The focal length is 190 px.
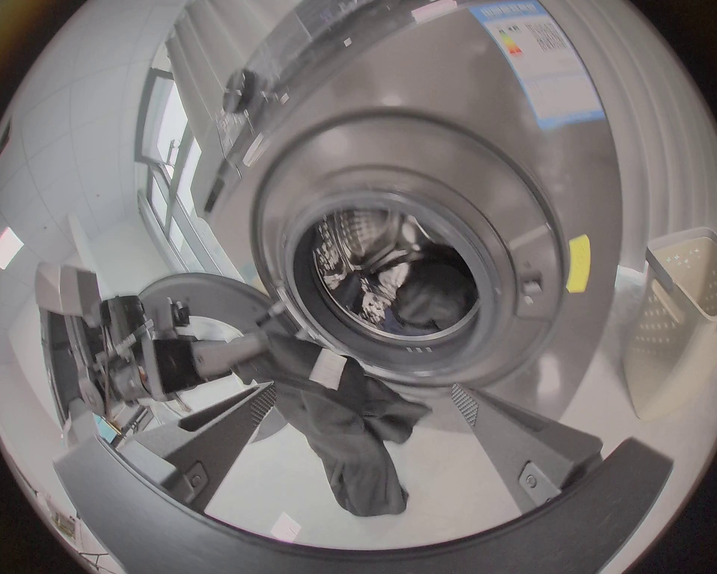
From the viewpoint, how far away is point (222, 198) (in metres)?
0.27

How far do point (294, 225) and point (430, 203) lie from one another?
0.17 metres

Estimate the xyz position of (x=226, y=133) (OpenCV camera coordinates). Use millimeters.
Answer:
(-176, -205, 184)

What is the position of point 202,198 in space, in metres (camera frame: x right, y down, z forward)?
(-0.295, -0.166, 0.284)

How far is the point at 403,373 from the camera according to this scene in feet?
1.09

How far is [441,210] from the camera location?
0.522 ft

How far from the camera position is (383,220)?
1.602 feet

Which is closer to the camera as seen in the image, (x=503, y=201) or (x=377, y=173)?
(x=503, y=201)

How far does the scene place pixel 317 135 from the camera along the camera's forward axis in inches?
6.32

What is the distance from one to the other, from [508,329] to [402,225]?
13.85 inches

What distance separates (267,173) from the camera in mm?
209

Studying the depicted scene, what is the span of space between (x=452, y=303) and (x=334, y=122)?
32.7 centimetres

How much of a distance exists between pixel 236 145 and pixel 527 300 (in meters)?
0.39

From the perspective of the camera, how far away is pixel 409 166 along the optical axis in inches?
5.94

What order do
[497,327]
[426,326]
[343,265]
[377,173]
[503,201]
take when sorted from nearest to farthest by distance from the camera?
[503,201] → [377,173] → [497,327] → [426,326] → [343,265]

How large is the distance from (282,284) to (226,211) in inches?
6.61

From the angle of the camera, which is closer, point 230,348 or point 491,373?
point 230,348

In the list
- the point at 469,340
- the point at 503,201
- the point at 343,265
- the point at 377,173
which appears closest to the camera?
the point at 503,201

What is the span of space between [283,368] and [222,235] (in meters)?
0.33

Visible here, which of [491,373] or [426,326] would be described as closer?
[491,373]

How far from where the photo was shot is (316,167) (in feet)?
0.61

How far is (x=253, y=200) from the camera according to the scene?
24.6 centimetres

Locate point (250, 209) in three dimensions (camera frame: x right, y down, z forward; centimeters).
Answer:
(-16.5, -11.7, 26.1)
